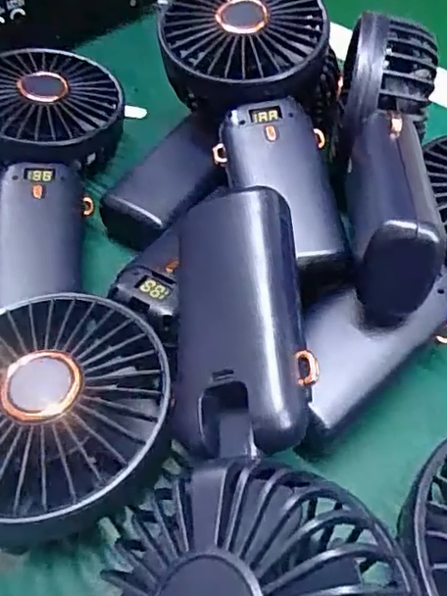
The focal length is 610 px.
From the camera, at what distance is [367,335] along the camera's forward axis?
0.810 ft

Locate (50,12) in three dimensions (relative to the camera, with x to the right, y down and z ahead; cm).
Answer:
(-13.0, -21.5, 43.2)

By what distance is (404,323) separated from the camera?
0.819ft

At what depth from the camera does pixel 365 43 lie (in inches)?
11.75

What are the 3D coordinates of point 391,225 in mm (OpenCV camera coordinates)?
(59, -26, 211)

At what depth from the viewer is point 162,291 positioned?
258 millimetres

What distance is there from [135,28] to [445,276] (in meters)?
0.345

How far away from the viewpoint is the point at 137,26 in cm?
47.6

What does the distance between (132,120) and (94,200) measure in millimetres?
111

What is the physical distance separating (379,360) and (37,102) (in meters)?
0.225

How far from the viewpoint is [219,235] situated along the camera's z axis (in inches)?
9.55

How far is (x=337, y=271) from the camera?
0.813 feet

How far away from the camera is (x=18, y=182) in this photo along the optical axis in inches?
11.85

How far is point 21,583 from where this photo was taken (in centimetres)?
22.2

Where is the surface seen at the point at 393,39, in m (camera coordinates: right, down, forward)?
(0.085, -0.128, 0.288)
